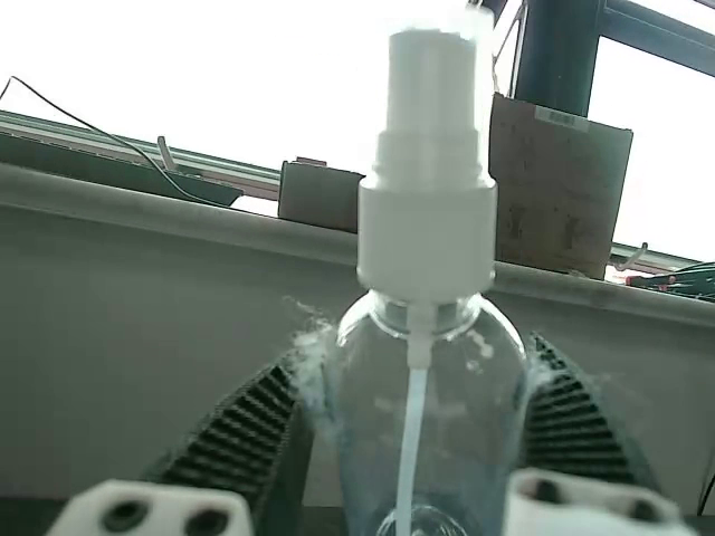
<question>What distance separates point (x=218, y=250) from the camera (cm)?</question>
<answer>Estimated at 44.4 centimetres.</answer>
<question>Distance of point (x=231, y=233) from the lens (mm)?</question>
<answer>About 417 millimetres from the camera.</answer>
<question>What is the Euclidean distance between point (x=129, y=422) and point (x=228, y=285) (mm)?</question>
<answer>It's about 145 millimetres.</answer>
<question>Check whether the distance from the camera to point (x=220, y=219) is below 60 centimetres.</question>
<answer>Yes</answer>
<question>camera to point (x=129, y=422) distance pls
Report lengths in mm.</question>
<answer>About 439 millimetres from the camera.</answer>
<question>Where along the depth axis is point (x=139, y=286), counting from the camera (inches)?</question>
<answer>Approximately 17.0 inches.</answer>
